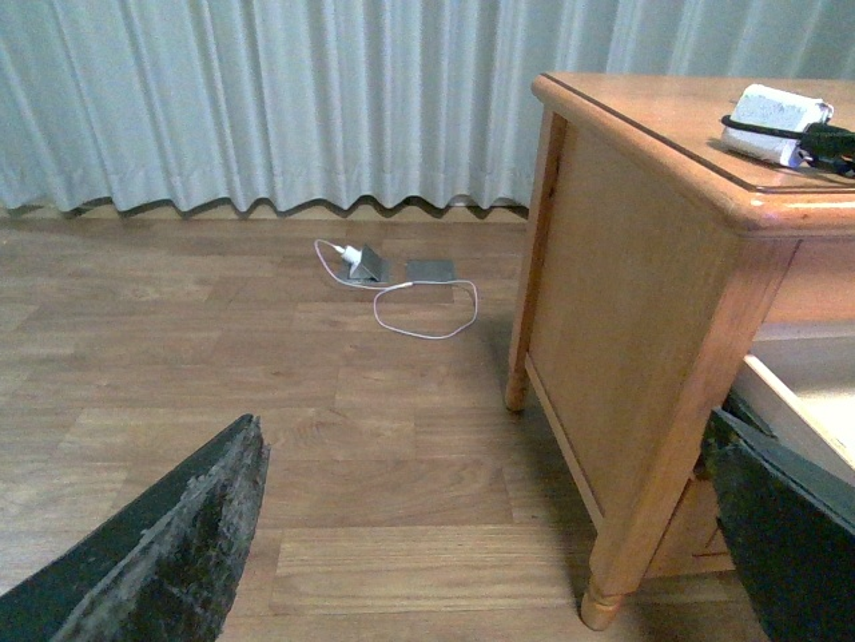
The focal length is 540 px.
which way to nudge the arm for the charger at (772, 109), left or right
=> right
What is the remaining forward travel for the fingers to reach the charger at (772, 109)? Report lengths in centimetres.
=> 27
